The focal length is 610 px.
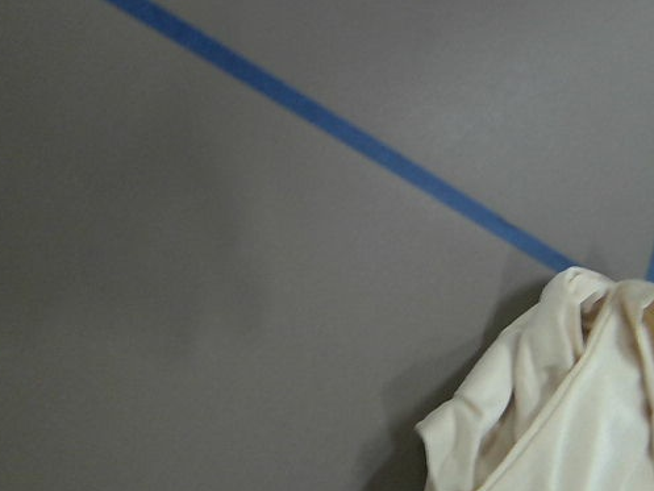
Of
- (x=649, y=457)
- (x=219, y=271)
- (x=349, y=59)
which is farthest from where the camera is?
(x=649, y=457)

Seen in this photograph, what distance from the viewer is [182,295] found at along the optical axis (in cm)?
23.3

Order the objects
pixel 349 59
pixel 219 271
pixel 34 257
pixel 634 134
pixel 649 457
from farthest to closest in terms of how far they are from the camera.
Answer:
1. pixel 634 134
2. pixel 649 457
3. pixel 349 59
4. pixel 219 271
5. pixel 34 257

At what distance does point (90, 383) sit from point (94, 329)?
0.019 metres

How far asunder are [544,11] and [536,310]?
154 mm

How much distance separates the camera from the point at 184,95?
24.0cm

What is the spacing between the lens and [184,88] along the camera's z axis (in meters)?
0.240

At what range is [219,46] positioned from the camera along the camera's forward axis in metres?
0.245

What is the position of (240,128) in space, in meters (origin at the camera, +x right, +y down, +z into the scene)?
(-0.035, -0.047, 0.246)

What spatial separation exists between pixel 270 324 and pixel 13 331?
0.089 m

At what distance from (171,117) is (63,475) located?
13.3cm

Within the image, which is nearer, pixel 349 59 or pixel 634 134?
pixel 349 59

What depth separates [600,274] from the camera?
0.296 metres

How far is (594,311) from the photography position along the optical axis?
0.286 meters

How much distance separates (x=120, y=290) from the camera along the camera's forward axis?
226 mm

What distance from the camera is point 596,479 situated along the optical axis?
0.272 metres

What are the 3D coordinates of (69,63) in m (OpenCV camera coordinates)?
(-0.094, -0.066, 0.227)

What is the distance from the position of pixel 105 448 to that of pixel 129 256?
68 mm

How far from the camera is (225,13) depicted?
0.813 ft

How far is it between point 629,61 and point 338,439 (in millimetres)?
253

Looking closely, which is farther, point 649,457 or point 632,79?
point 632,79

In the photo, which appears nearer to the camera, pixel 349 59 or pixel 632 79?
pixel 349 59

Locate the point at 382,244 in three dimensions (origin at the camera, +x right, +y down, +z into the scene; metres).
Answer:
(0.024, -0.001, 0.262)
